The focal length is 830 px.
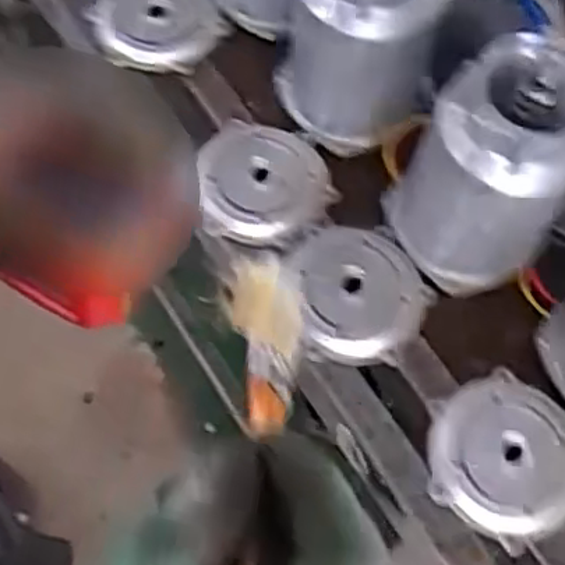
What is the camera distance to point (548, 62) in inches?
23.24

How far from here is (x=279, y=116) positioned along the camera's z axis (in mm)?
834

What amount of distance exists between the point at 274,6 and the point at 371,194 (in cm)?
23.2

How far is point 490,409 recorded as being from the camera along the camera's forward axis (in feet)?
2.276

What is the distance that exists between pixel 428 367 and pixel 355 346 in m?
0.067

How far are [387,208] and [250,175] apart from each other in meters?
0.132

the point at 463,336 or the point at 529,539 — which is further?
the point at 463,336

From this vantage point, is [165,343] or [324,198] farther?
[165,343]

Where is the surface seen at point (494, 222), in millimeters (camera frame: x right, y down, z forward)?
(179, -51, 699)

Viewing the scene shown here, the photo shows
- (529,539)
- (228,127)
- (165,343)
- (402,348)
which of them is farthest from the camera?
(165,343)

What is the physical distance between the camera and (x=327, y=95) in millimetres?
849

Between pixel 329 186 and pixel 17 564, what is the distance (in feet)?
1.438

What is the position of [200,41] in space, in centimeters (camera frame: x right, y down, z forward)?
(-8.6, -25.2, 86.0)

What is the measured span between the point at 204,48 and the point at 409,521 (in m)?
0.510

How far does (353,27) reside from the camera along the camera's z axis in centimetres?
68.4

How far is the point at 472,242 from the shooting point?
715 mm

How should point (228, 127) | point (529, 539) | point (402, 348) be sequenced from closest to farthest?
point (529, 539)
point (402, 348)
point (228, 127)

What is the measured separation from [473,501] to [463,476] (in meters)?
0.021

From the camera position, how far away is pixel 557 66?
590 millimetres

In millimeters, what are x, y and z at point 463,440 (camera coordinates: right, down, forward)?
(150, 130, 692)

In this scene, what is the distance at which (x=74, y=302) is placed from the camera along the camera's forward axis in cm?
41.6

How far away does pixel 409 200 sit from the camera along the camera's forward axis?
2.420 feet
